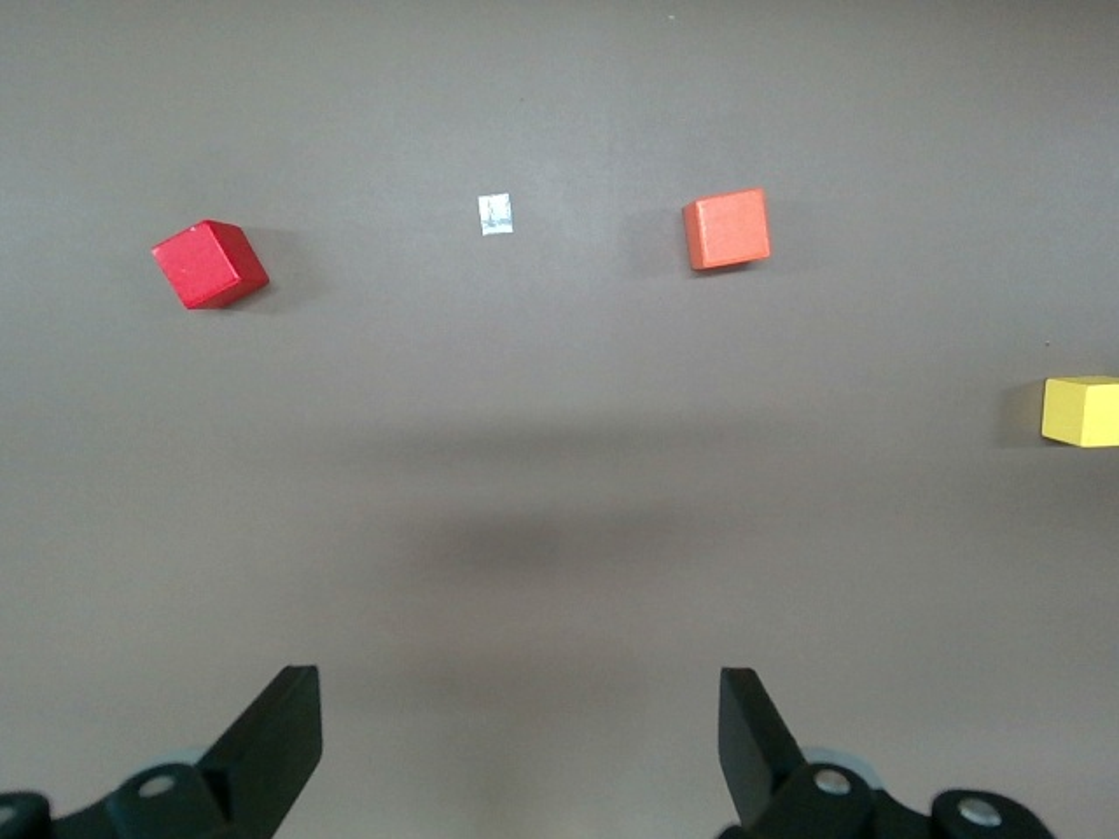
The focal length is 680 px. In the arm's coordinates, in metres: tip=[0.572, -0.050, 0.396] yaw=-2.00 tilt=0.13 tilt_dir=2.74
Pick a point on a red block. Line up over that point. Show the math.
Red block: pixel (212, 266)
Spot straight below the gripper: (550, 398)
Gap right in the image ≈ -0.243 m
Gap up in the image ≈ 0.110 m
Image right, in the arm's axes = (cos(yaw), sin(yaw)) = (cos(-2.00), sin(-2.00)) = (-0.416, -0.909)
Image up, in the arm's axes = (-sin(yaw), cos(yaw)) = (0.909, -0.416)
Move = gap right × image right + gap up × image up = -0.243 × (-0.416, -0.909) + 0.110 × (0.909, -0.416) = (0.201, 0.175) m
Goal = tip + move = (0.572, -0.050) + (0.201, 0.175) = (0.773, 0.125) m
Distance to move = √(0.201² + 0.175²) = 0.267 m
Already lined up (within 0.02 m)? 0.267 ≥ 0.02, so no
